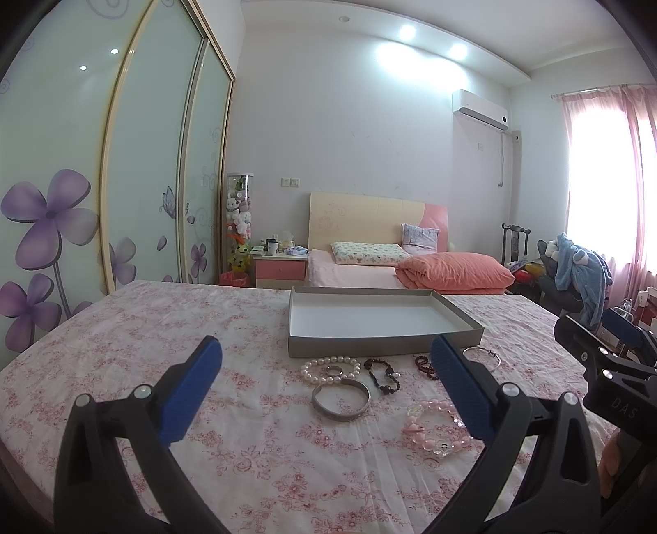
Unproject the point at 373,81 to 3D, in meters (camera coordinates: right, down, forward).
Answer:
(0.484, -1.959, 2.099)

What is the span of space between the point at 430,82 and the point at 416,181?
127.4 cm

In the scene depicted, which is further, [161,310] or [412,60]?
[412,60]

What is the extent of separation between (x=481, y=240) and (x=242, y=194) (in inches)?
107.27

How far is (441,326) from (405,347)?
14.3cm

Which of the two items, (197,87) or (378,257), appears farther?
(378,257)

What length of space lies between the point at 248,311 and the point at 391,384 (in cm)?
29.7

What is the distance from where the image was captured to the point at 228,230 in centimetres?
214.7

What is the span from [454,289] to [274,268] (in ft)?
4.73

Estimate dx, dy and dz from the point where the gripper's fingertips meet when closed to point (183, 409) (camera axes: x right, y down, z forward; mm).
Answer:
(-49, 13, -65)

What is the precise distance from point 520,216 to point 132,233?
374.8cm

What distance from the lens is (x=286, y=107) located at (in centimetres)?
210.0

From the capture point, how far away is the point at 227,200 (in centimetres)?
208.5

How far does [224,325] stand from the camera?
1.310 ft

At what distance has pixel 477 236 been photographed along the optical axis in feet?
8.74

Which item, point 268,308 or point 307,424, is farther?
point 268,308

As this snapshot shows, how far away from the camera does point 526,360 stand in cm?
31.0

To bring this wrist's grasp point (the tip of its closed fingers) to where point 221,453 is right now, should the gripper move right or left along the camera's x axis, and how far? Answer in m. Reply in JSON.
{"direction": "left", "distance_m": 0.095}

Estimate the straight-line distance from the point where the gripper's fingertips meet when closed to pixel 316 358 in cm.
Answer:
22.6

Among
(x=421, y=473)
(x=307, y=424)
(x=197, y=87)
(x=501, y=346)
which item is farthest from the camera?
(x=197, y=87)

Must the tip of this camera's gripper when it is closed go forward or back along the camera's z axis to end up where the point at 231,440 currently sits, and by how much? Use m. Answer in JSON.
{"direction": "forward", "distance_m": 0.052}

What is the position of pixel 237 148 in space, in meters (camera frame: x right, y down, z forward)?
(-0.877, -1.165, 2.156)

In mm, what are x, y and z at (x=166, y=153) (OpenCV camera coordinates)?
(-952, -676, 1153)

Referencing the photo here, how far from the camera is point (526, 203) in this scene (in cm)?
235.0

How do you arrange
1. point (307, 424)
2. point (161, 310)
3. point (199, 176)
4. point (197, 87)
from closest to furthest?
point (307, 424)
point (161, 310)
point (197, 87)
point (199, 176)

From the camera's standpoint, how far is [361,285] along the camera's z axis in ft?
5.19

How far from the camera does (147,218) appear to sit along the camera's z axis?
1.08 metres
